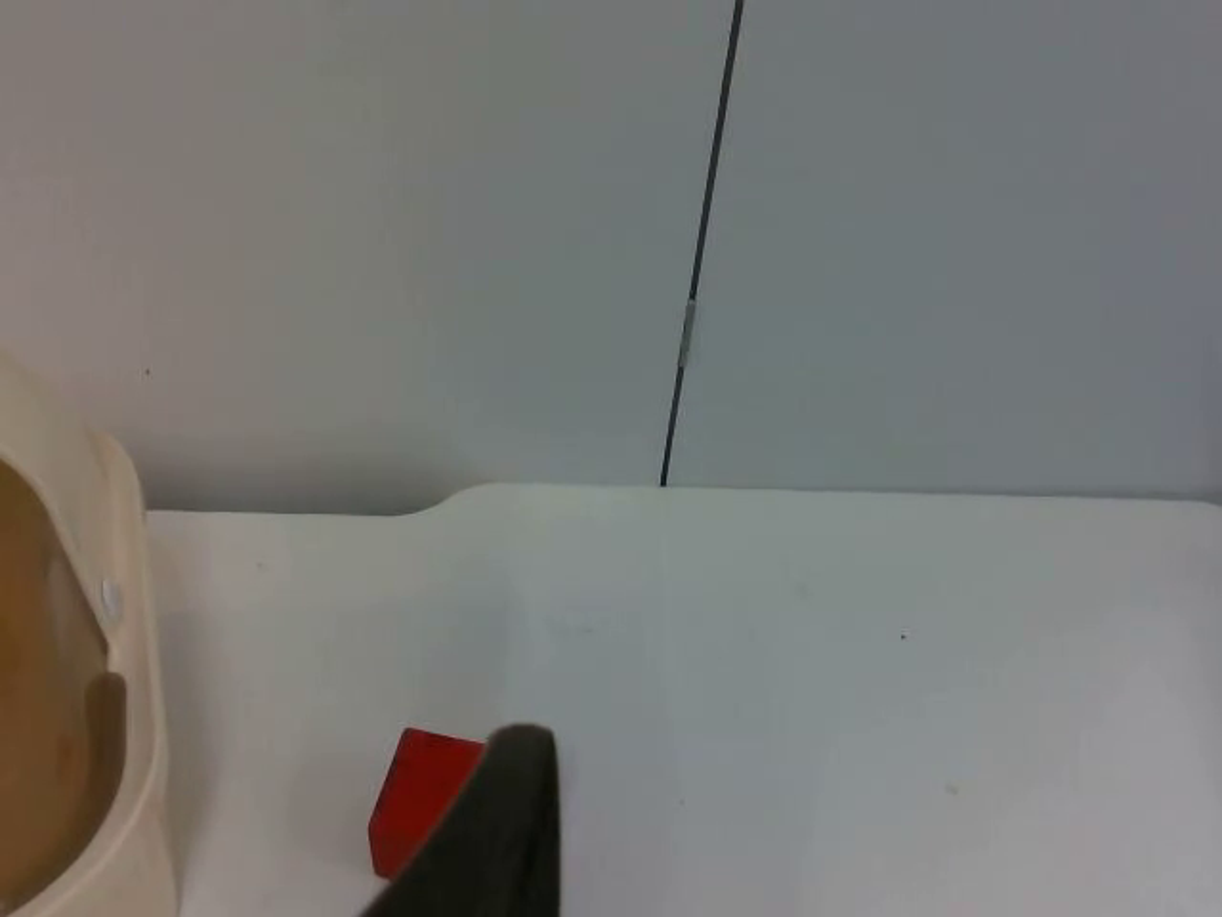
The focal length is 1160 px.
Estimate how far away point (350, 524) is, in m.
0.686
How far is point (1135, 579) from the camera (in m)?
0.708
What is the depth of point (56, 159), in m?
0.543
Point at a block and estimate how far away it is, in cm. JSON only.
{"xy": [424, 793], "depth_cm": 51.1}
